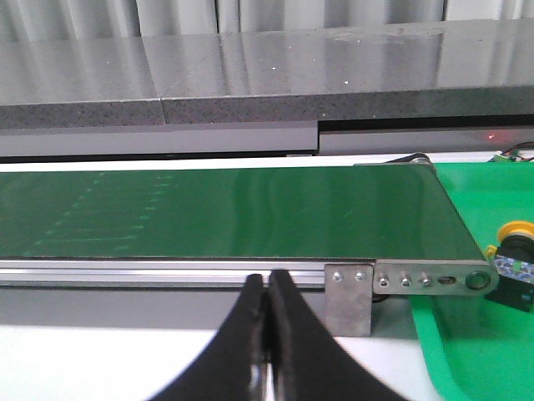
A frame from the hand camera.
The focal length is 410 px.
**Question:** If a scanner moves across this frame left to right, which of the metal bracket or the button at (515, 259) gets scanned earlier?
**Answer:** the metal bracket

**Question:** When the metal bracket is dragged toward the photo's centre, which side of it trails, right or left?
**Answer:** right

